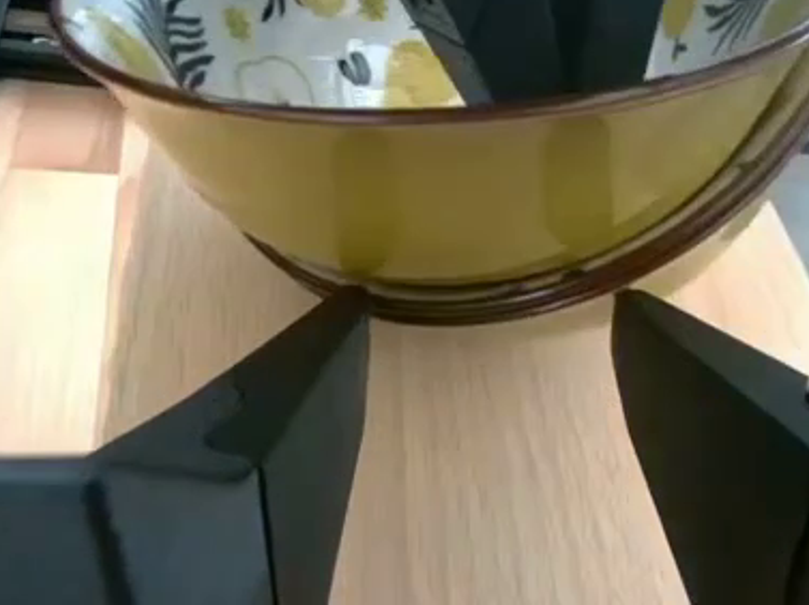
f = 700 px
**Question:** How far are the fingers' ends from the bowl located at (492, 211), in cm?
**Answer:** around 2.8 centimeters

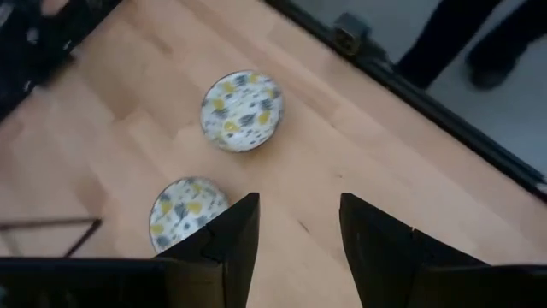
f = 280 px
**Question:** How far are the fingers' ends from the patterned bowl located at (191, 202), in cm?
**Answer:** around 34.2 centimeters

